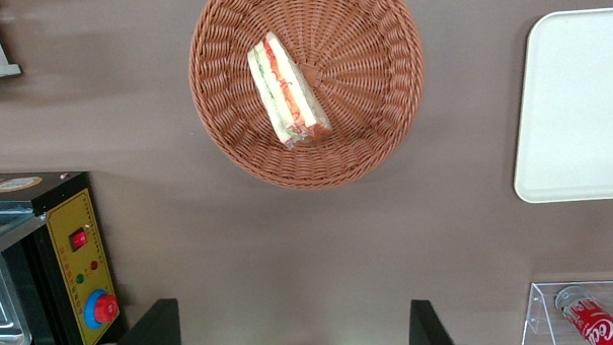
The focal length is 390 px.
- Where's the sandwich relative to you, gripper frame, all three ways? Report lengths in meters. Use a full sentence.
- The three-part move needed to put the fingertips on the sandwich is 0.032 m left, 0.103 m up and 0.314 m forward.
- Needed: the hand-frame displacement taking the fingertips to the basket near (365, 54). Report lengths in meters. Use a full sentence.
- Getting the fingertips onto the basket requires moving 0.065 m right, 0.156 m up and 0.384 m forward.
